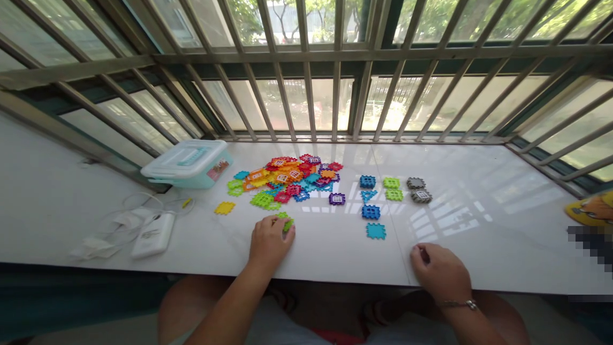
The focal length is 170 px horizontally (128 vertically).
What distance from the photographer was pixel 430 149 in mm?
754

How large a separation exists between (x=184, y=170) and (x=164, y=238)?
0.823ft

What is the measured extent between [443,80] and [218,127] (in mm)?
9397

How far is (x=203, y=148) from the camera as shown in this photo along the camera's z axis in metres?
0.65

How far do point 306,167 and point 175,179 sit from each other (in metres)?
0.41

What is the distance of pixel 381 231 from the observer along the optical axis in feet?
1.47

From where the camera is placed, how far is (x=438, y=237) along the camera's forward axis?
1457mm

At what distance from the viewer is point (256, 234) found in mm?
442

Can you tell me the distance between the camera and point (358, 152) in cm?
92.3

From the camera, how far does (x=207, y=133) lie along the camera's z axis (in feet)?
2.85

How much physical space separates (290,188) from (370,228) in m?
0.30

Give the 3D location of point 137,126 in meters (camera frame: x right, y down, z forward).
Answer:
(-1.104, -0.401, 1.208)

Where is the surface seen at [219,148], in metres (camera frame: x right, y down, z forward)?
(-0.308, -0.118, 0.631)

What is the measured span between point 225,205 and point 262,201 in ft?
0.41

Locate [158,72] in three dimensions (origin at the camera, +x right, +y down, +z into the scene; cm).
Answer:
(-49.5, -44.8, 60.6)

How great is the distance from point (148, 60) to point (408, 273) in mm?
1065

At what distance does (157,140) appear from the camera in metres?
1.32

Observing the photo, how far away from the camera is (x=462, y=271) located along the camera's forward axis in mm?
325
